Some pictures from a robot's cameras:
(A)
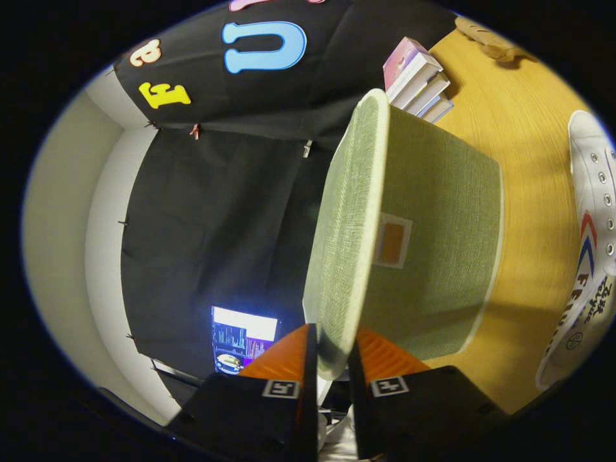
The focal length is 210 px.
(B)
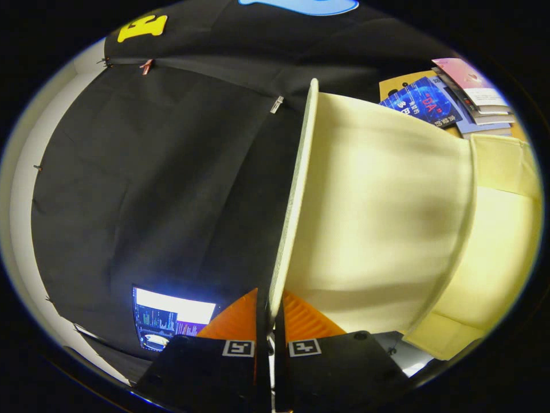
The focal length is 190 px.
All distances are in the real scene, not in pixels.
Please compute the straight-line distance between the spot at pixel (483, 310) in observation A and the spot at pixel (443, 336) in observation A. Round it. Approximately 6 cm.
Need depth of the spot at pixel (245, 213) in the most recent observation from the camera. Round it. 76 cm or so.
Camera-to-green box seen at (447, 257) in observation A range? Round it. About 16 cm.
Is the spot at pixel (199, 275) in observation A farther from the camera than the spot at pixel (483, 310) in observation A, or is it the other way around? I'd go with the spot at pixel (199, 275) in observation A.
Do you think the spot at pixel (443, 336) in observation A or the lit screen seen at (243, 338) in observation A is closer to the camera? The spot at pixel (443, 336) in observation A is closer.
